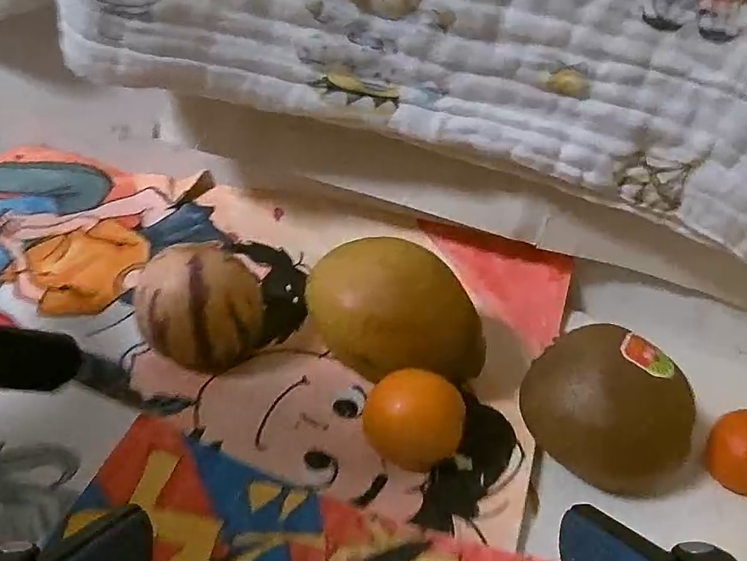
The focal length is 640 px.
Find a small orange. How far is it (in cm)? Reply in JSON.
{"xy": [416, 410], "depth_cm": 21.1}
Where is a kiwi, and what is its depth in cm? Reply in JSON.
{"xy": [604, 402], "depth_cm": 20.2}
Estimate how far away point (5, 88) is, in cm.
35.4
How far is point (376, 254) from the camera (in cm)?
23.5
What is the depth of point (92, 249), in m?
0.31
